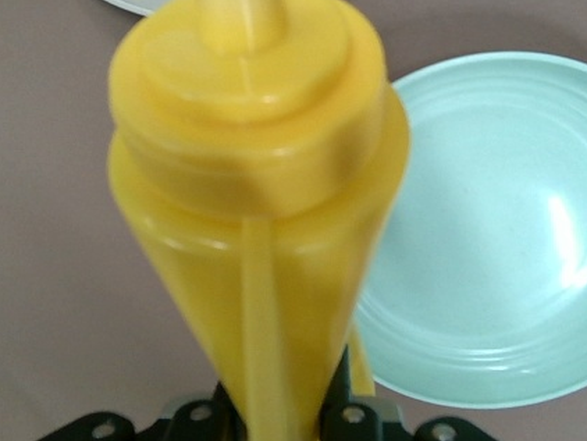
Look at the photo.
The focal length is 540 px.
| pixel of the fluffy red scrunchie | no fluffy red scrunchie visible |
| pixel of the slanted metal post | not in this picture |
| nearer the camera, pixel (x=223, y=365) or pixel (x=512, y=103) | pixel (x=223, y=365) |
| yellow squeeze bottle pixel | (x=253, y=163) |
